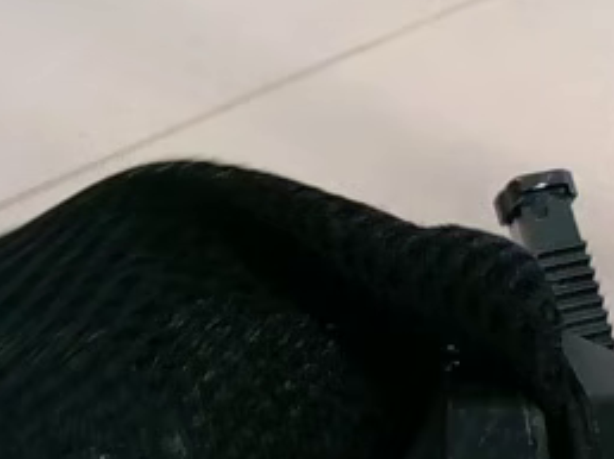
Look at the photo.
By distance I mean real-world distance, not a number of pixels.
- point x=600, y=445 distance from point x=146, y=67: 0.30 meters
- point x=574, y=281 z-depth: 0.10 meters
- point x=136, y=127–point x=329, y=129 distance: 0.07 meters
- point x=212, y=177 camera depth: 0.11 meters
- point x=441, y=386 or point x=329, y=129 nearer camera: point x=441, y=386
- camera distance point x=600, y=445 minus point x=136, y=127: -0.25 meters
